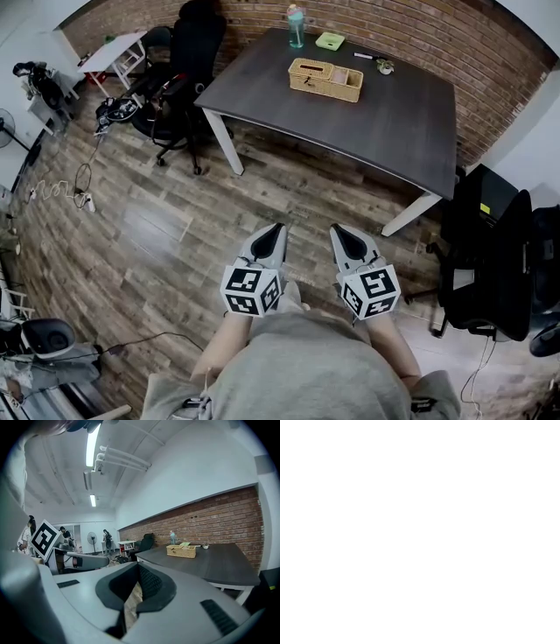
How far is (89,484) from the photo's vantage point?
1.69 meters

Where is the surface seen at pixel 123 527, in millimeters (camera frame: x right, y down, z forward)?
(-866, -190, 3439)

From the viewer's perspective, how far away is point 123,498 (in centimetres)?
325.1

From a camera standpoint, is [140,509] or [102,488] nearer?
[140,509]

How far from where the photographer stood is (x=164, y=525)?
145.2 centimetres

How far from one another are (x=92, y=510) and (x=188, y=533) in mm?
5491

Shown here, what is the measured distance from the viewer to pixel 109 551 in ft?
11.50

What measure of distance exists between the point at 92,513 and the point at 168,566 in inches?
210.28

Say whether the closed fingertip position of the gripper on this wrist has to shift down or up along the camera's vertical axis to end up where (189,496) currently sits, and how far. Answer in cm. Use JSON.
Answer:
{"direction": "up", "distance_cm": 57.8}

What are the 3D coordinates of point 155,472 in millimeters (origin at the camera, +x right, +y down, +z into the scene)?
(386, -1415, 1262)

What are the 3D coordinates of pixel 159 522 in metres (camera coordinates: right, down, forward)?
(0.483, -0.182, 1.558)

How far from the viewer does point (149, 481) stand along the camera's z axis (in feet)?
4.96

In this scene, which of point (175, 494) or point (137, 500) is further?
point (137, 500)

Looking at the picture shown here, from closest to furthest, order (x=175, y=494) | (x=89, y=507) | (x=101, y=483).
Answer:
(x=175, y=494), (x=101, y=483), (x=89, y=507)

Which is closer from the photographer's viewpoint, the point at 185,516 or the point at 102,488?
the point at 185,516

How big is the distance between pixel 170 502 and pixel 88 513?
5140 millimetres

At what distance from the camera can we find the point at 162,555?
0.76 meters

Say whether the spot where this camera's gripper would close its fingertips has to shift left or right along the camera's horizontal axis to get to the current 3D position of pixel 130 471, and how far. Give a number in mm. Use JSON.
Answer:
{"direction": "left", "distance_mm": 319}

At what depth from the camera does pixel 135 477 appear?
6.838 ft

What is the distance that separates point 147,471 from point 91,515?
4.48m

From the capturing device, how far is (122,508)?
342.4 centimetres

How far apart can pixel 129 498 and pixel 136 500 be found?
26.55 inches

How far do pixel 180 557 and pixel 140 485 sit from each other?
2.15 m

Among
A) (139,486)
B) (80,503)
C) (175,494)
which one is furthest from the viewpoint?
(80,503)

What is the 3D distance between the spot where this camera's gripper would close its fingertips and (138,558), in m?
0.83

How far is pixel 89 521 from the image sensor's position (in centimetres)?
393.7

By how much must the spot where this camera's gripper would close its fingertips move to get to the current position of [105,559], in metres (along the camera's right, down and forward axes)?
(-0.071, 0.012, 0.027)
